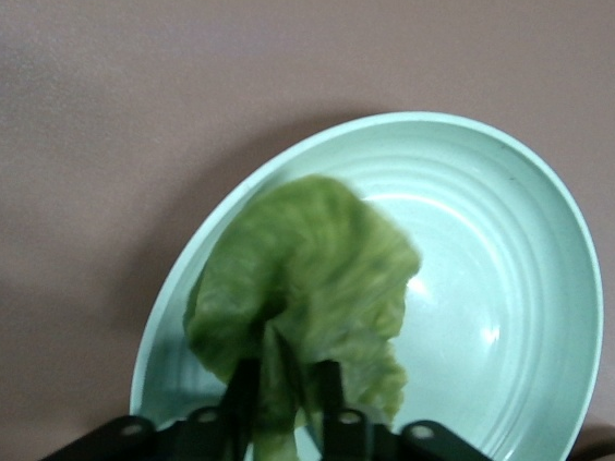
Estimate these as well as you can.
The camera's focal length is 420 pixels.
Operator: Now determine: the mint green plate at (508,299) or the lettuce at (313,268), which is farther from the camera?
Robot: The mint green plate.
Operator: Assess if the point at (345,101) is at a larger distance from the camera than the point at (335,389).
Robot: Yes.
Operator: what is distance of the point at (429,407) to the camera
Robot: Roughly 18.7 centimetres.
